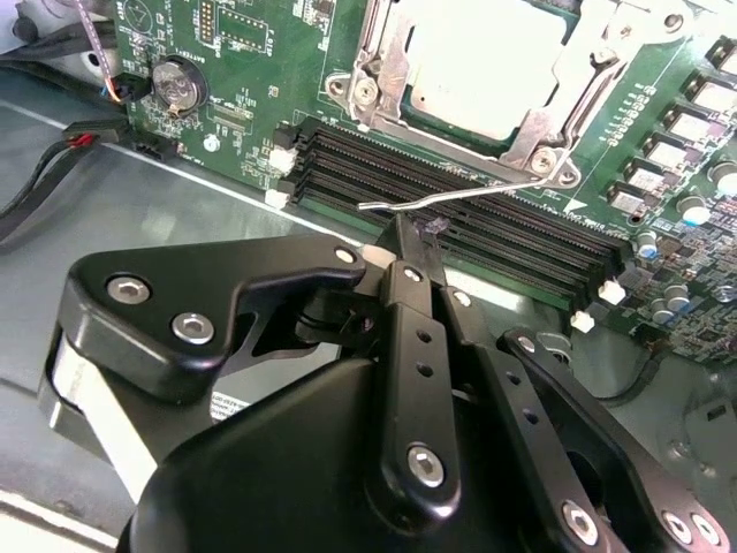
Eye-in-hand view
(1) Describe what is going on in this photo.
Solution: A black robotic gripper reaches toward a green circuit board with a processor socket and a row of dark memory slots. A bent metal lever extends from the socket over the slots, near the gripper's tip. Cables and a round coin battery are visible on the left.
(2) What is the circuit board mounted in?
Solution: A grey metal case
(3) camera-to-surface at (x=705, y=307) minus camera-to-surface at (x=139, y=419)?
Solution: 5.0 in
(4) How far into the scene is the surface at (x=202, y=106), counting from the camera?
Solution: 7.8 in
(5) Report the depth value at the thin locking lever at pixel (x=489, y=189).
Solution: 7.1 in
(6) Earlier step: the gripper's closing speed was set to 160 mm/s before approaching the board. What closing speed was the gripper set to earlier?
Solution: The gripper's closing speed was set to 160 mm/s.
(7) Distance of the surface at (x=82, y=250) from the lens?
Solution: 7.0 in
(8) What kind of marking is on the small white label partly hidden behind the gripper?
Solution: A barcode and printed text
